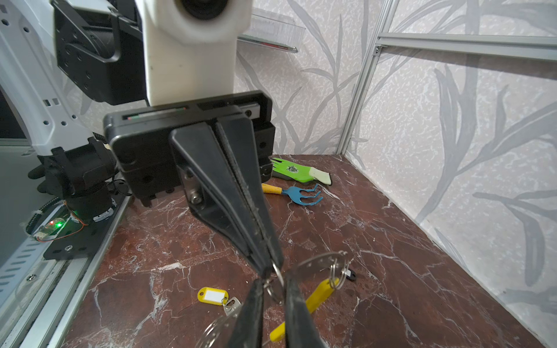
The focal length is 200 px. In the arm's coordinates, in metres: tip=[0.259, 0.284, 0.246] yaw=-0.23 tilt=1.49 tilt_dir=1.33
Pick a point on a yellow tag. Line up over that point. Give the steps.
Yellow tag: pixel (209, 295)
Where the gripper would land: (269, 287)
Gap right in the image ≈ -0.062 m
Gap up in the image ≈ 0.120 m, ignoring height (the point only appears below the landing spot because of the viewpoint)
Image right, in the arm's axes = (cos(yaw), sin(yaw)) = (cos(-0.23), sin(-0.23)) = (0.974, -0.228)
Image up, in the arm's axes = (-sin(yaw), cos(yaw)) = (0.228, 0.974)
Move = gap right × image right + gap up × image up = -0.062 × (0.974, -0.228) + 0.120 × (0.228, 0.974) = (-0.033, 0.131) m
New position = tip + move = (0.259, 0.284) + (-0.033, 0.131) = (0.226, 0.415) m
Distance to move = √((-0.033)² + 0.131²) = 0.135 m
Lined up before moving (within 0.02 m)? 0.135 ≥ 0.02, so no
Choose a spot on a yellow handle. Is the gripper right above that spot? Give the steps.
Yellow handle: pixel (269, 189)
Where the gripper would land: (269, 287)
Gap right in the image ≈ 0.033 m
Gap up in the image ≈ 0.385 m
Image right, in the arm's axes = (cos(yaw), sin(yaw)) = (cos(-0.23), sin(-0.23)) = (0.974, -0.228)
Image up, in the arm's axes = (-sin(yaw), cos(yaw)) = (0.228, 0.974)
Move = gap right × image right + gap up × image up = 0.033 × (0.974, -0.228) + 0.385 × (0.228, 0.974) = (0.120, 0.367) m
New position = tip + move = (0.259, 0.284) + (0.120, 0.367) = (0.379, 0.651) m
Distance to move = √(0.120² + 0.367²) = 0.386 m
Lined up (within 0.02 m)? 0.386 ≥ 0.02, so no
